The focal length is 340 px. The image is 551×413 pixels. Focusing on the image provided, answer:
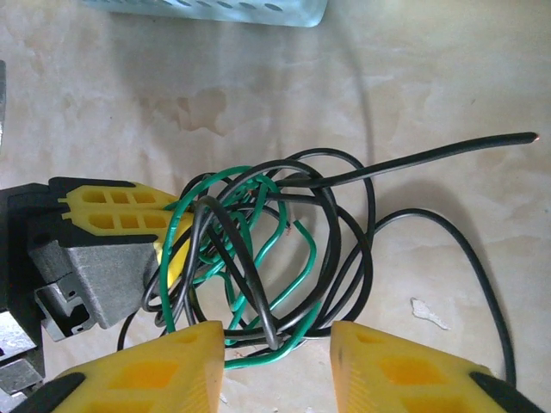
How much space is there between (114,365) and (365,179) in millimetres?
120

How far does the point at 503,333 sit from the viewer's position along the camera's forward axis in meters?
0.13

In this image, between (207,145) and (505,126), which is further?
(207,145)

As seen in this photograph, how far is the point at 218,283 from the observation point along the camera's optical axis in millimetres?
195

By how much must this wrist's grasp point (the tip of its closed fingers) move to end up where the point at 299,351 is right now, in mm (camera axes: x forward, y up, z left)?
(76, -36, -11)

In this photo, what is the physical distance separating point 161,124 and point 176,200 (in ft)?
0.23

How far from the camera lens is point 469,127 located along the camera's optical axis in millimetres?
134

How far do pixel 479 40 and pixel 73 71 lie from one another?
285 mm

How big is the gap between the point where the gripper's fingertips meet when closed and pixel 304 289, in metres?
0.08

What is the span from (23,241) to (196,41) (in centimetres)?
14.6

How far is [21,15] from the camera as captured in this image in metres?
0.32

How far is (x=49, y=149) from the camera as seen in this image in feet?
0.94

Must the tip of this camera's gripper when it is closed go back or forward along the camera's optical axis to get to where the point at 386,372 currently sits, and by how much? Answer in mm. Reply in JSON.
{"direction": "back", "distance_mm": 25}

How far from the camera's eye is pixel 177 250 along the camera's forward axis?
0.499 ft

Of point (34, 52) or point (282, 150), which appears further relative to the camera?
point (34, 52)

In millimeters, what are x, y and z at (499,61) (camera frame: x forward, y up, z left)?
(129, 57, -86)

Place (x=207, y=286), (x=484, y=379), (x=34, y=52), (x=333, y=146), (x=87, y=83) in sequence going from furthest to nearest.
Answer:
(x=34, y=52) > (x=87, y=83) > (x=207, y=286) > (x=333, y=146) > (x=484, y=379)

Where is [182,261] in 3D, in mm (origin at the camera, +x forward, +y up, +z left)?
(157, -24, 43)

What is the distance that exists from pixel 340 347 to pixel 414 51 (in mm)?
127

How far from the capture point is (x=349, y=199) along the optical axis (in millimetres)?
158

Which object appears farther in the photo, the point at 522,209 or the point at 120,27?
the point at 120,27

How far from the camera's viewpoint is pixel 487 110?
13.1cm

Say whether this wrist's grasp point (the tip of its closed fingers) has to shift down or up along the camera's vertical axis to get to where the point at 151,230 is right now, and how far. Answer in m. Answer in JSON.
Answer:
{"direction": "up", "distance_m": 0.026}

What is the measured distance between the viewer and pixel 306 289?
16.8 cm

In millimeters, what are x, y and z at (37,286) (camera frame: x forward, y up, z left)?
(134, -31, 96)

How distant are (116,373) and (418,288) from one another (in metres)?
0.12

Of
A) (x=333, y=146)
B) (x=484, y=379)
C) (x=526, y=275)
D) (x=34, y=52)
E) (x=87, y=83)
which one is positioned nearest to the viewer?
(x=484, y=379)
